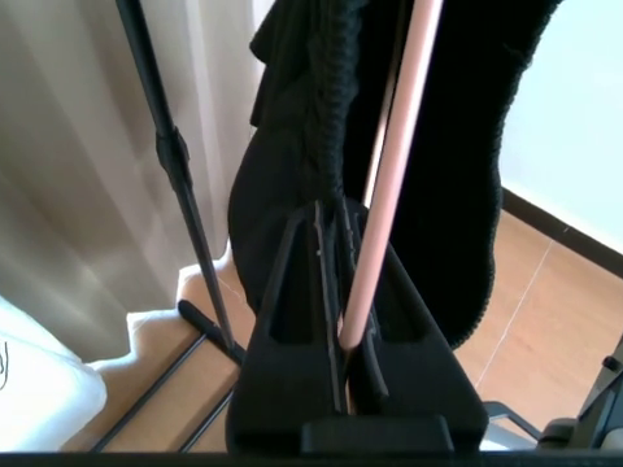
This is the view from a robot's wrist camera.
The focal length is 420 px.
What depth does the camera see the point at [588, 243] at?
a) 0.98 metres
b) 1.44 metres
b
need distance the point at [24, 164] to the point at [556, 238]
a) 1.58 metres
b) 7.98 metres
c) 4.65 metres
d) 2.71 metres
a
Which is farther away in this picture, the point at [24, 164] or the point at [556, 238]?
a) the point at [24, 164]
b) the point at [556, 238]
b
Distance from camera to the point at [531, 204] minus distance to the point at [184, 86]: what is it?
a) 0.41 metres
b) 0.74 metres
b
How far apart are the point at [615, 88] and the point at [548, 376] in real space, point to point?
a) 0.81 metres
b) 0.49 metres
a
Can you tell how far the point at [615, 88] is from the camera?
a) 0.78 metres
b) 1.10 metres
b
